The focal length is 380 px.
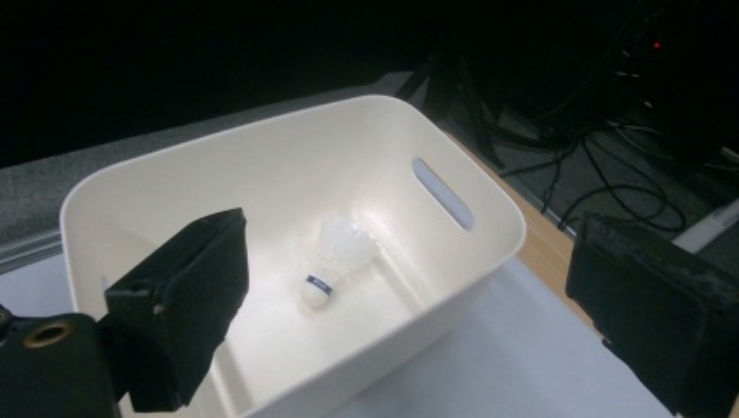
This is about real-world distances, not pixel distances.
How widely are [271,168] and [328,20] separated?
107.0cm

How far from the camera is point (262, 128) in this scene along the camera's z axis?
11.43 inches

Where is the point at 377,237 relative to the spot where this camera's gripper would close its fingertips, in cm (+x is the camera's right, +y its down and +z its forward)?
(0.0, 2.5, 29.5)

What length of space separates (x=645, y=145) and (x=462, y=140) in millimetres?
826

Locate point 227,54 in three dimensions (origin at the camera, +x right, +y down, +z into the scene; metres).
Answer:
(-0.427, -0.464, 1.139)

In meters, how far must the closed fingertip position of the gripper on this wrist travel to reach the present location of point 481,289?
0.175

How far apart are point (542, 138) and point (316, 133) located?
4.898 feet

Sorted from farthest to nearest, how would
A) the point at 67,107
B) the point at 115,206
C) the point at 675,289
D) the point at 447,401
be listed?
the point at 67,107, the point at 447,401, the point at 115,206, the point at 675,289

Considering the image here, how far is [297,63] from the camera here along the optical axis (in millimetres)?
1279

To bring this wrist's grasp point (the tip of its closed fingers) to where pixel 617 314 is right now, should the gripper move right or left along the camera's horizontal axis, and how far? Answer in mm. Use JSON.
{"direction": "right", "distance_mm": 40}

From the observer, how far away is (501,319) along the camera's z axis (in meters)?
0.367

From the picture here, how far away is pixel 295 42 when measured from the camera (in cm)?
122.3

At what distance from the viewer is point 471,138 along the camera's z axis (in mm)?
1539

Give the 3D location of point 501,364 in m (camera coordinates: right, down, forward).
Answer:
(0.119, 0.141, 0.339)

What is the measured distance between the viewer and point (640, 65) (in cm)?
144.8

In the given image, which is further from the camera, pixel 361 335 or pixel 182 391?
pixel 361 335

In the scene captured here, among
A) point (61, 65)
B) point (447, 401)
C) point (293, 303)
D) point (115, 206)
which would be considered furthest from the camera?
point (61, 65)

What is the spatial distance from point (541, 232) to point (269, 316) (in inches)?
13.29

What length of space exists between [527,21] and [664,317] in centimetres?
140.0

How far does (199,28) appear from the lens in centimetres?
104.8

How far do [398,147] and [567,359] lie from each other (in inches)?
9.88

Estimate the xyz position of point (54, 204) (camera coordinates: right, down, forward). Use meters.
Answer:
(-0.966, -0.011, 1.157)

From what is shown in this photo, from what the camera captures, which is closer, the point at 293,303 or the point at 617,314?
the point at 617,314

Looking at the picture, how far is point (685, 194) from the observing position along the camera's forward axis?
1.457 m

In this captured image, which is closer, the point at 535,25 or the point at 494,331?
the point at 494,331

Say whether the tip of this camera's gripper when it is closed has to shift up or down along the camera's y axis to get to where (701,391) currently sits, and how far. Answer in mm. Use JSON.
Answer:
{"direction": "down", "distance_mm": 22}

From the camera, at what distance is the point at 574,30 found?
1207 millimetres
